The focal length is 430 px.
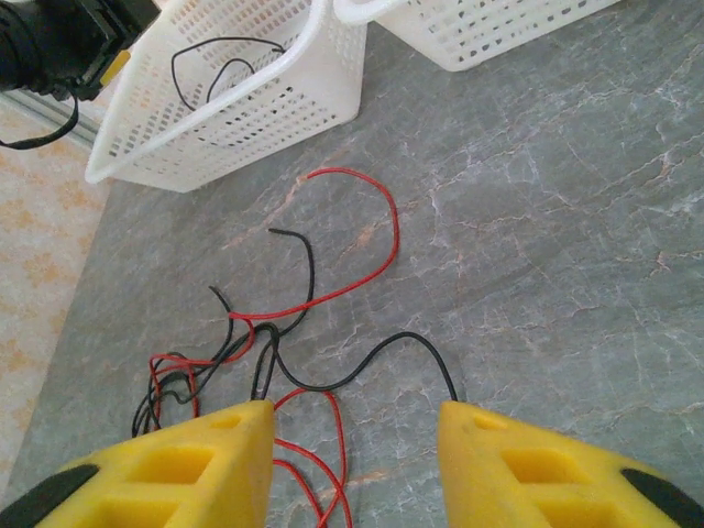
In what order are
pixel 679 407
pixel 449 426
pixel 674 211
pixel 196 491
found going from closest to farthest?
pixel 196 491
pixel 449 426
pixel 679 407
pixel 674 211

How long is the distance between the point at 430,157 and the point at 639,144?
13.5 cm

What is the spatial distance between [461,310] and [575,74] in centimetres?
17.2

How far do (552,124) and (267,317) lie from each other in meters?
0.25

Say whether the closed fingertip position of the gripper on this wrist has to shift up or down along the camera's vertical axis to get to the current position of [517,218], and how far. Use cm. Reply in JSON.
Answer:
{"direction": "up", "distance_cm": 6.1}

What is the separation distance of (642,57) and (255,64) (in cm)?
44.2

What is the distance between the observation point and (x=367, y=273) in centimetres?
32.1

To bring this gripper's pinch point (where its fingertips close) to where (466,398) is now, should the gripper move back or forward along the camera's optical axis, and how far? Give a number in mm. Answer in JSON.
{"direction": "forward", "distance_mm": 150}

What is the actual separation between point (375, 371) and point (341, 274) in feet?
0.28

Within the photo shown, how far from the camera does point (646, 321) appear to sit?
20.6 cm

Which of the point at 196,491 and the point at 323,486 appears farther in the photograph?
the point at 323,486

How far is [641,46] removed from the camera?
258mm

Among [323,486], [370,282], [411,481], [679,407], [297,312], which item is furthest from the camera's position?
[297,312]

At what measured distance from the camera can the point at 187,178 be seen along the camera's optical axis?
48.8 cm

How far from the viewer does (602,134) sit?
25.3 cm

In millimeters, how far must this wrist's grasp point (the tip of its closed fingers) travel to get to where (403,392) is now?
184

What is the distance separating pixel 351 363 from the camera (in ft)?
0.98

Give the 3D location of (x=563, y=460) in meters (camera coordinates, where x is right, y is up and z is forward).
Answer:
(0.033, -0.032, 0.069)

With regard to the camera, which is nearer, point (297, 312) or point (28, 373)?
point (297, 312)

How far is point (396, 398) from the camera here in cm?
27.0

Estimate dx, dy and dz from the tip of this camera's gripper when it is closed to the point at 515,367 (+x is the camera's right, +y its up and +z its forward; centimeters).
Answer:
(8.6, -2.4, 14.1)

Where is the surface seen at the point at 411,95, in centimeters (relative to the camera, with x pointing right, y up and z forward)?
(4.7, 14.0, 36.4)

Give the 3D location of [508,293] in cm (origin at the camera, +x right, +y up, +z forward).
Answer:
(8.9, -1.9, 25.2)

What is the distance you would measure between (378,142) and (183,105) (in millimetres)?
344

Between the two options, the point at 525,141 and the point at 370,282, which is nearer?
the point at 525,141

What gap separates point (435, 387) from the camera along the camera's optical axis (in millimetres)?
257

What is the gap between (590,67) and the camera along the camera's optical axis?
0.898 ft
